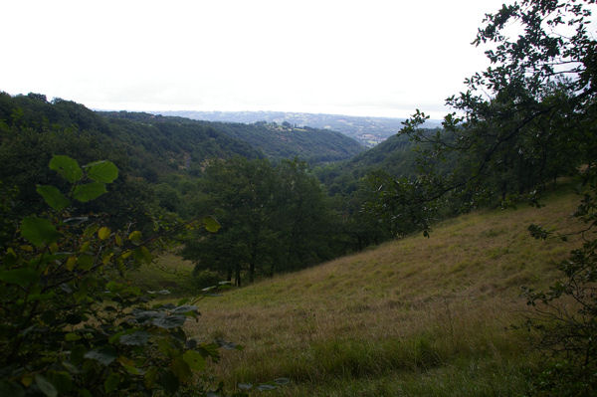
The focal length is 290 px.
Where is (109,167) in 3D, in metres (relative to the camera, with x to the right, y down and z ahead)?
(-0.66, -0.11, 1.01)

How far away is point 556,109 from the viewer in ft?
11.2

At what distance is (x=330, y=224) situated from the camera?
30.1m

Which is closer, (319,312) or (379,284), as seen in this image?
(319,312)

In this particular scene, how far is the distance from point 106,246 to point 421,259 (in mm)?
15416

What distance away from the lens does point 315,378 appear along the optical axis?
323 cm

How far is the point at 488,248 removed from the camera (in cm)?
1362

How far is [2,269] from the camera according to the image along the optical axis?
0.93 metres

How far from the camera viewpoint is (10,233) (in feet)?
13.9

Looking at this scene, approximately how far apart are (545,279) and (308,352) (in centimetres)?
811

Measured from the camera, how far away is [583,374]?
2023 millimetres

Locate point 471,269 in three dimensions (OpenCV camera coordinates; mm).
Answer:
(6787, 2777, 11406)

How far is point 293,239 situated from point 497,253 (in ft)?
57.5

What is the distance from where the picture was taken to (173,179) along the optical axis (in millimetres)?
76875

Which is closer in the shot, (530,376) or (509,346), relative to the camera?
(530,376)

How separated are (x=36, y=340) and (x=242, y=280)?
26.0 meters

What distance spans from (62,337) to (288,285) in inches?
630

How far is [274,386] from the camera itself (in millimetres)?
1200

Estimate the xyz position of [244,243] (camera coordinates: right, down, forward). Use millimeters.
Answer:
(-4138, 3417, 22141)

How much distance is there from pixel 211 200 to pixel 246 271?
8.00m

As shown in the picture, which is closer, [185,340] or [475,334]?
[185,340]

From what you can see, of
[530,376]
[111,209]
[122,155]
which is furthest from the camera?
[122,155]

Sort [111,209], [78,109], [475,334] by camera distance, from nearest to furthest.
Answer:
1. [475,334]
2. [111,209]
3. [78,109]
